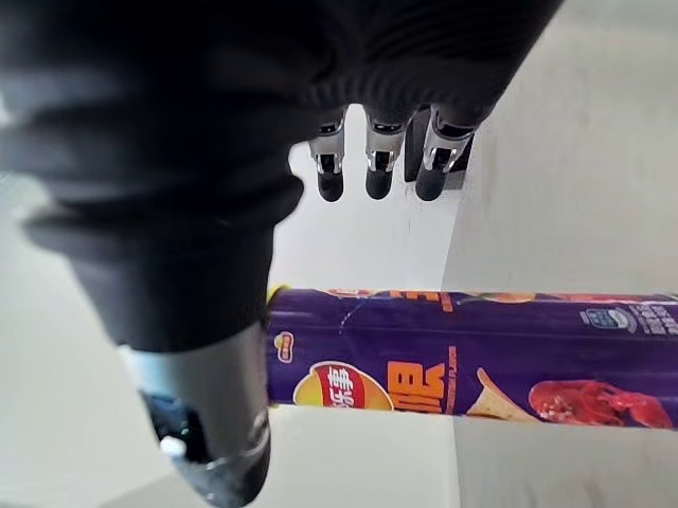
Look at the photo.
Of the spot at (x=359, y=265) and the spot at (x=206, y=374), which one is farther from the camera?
the spot at (x=359, y=265)

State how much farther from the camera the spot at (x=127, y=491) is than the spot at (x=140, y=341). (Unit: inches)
24.8 inches

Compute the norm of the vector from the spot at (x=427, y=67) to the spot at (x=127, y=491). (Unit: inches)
37.1 inches

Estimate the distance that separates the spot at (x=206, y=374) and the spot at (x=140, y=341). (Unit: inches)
0.6 inches

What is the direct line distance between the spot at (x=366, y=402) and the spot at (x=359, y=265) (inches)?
32.0 inches

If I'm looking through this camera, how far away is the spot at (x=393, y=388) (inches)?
4.8 inches

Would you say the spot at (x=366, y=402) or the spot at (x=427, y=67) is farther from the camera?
the spot at (x=366, y=402)

